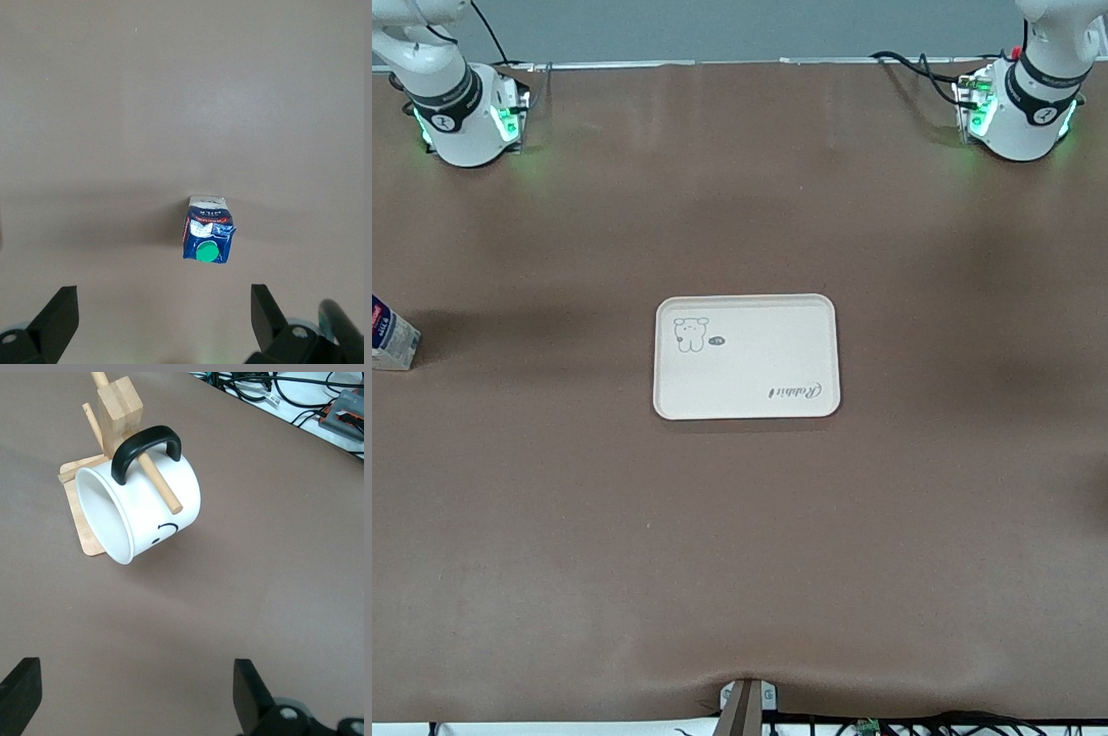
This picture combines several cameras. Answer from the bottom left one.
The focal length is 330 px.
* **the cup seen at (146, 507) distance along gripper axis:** 11.7 centimeters
